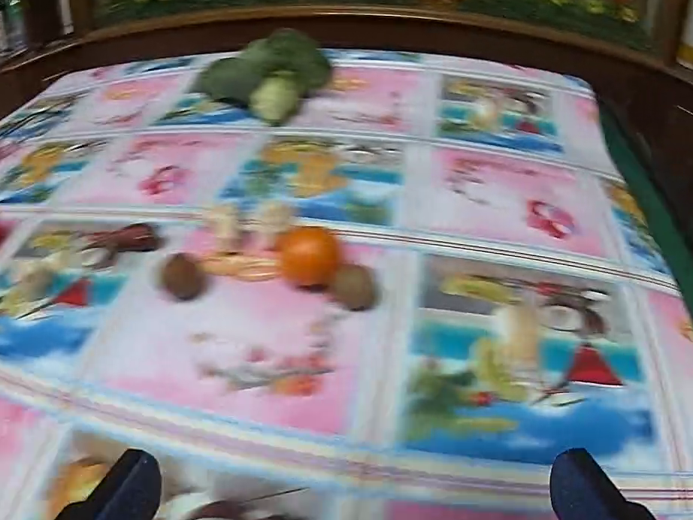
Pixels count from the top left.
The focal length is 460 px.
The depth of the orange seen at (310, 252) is 0.226 meters.
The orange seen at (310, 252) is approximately 0.031 meters in width.
